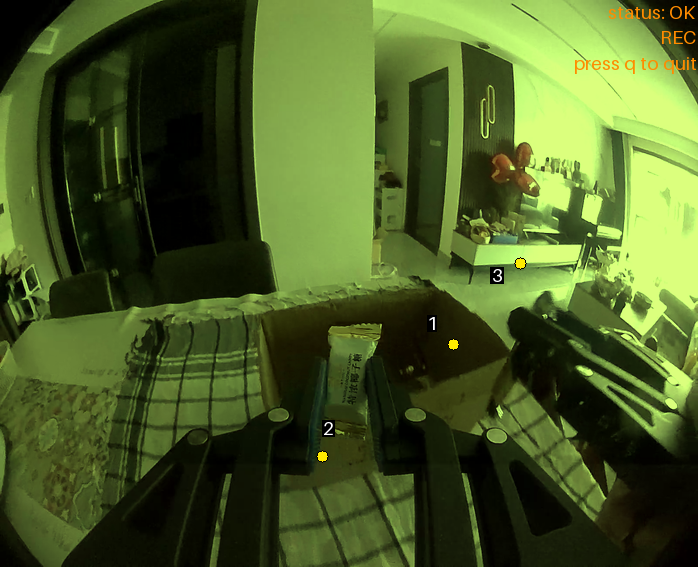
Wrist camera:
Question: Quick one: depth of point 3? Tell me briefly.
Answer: Maybe 224.8 centimetres.

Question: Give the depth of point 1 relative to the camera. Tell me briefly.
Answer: Around 31.6 centimetres.

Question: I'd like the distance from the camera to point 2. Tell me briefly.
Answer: I'd estimate 20.3 centimetres.

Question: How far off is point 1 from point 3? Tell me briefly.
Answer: 253.4 centimetres

